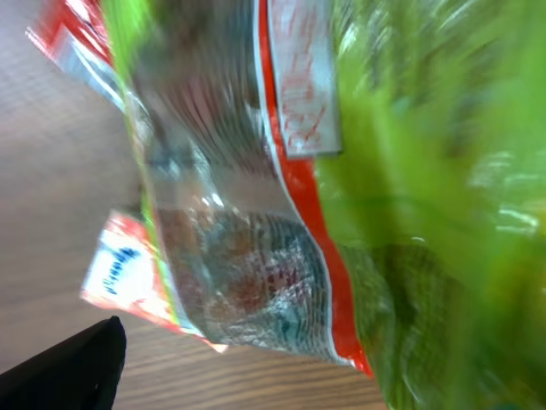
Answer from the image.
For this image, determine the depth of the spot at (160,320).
7.2 in

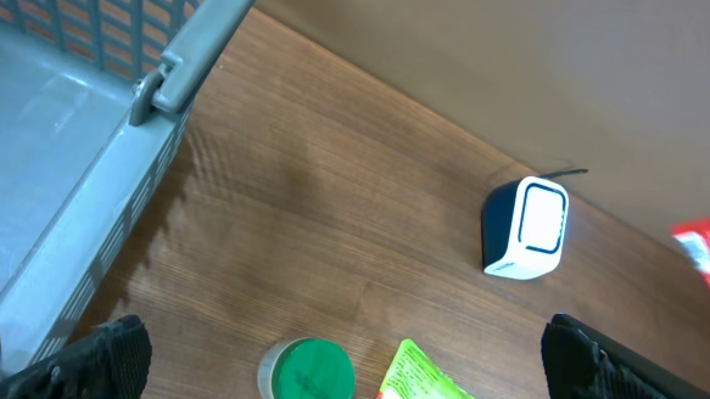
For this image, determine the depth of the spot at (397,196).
20.3 in

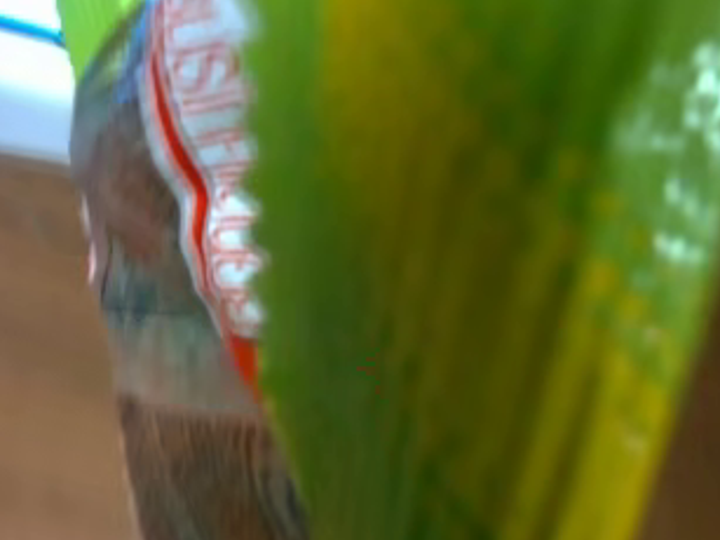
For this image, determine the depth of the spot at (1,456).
11.9 in

